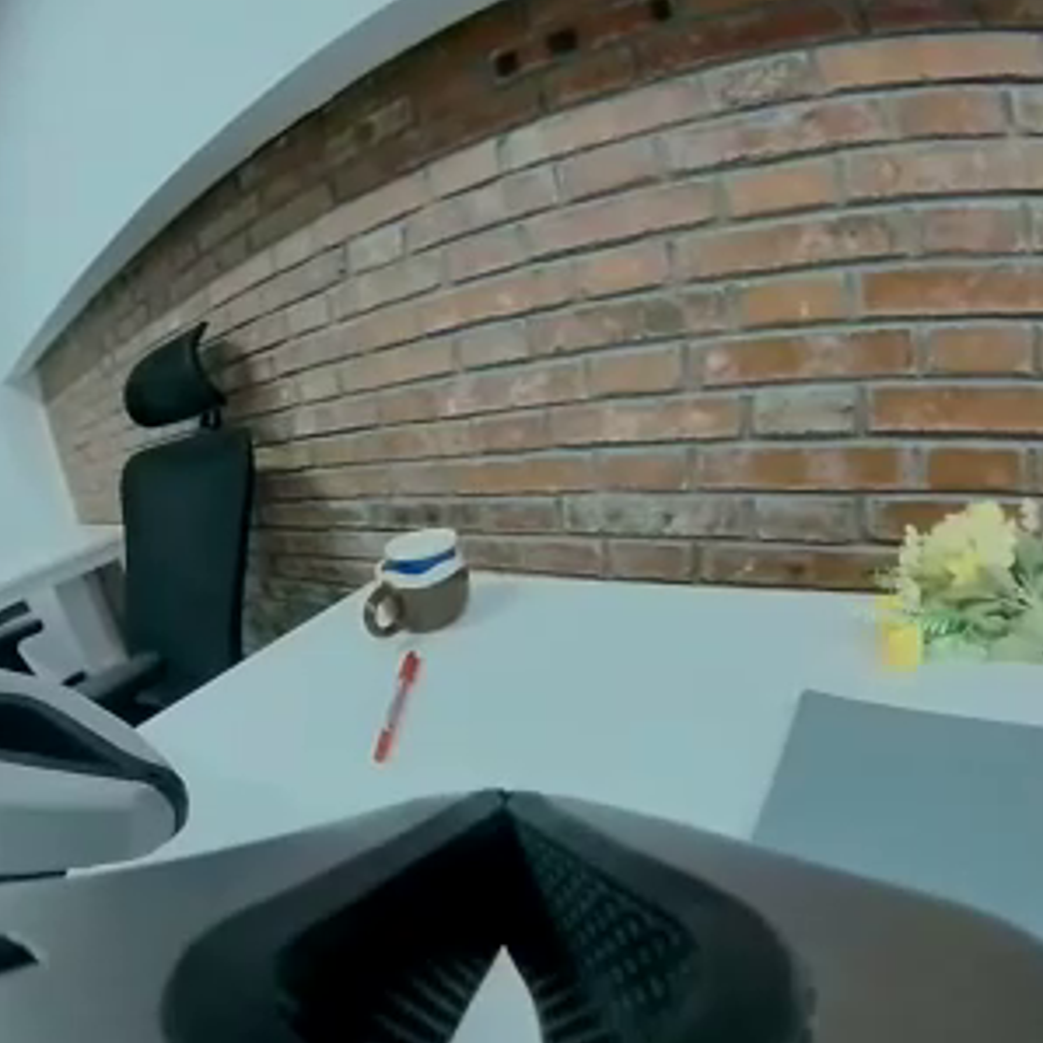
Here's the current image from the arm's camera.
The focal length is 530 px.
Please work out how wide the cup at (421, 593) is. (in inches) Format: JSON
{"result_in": 3.5}
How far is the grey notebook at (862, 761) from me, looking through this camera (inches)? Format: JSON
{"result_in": 10.6}
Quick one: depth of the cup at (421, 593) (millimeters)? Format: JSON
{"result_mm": 510}
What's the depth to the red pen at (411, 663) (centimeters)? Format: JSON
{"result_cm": 47.2}
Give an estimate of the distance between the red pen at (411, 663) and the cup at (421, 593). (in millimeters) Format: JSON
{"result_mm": 71}
